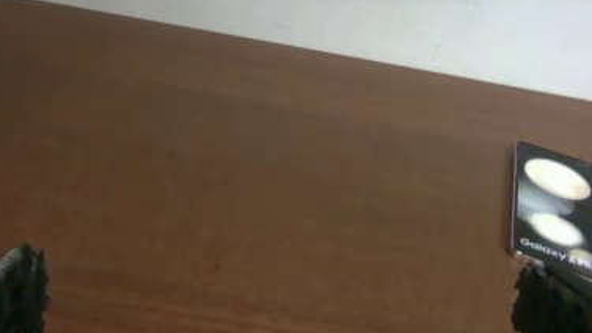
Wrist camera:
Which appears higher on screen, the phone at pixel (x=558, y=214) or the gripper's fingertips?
The phone at pixel (x=558, y=214).

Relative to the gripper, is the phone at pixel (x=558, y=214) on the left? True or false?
False.

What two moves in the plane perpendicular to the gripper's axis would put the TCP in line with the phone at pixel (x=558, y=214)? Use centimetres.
Right 21.2 centimeters, then down 18.4 centimeters.

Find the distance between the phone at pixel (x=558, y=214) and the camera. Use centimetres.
40.4 centimeters.

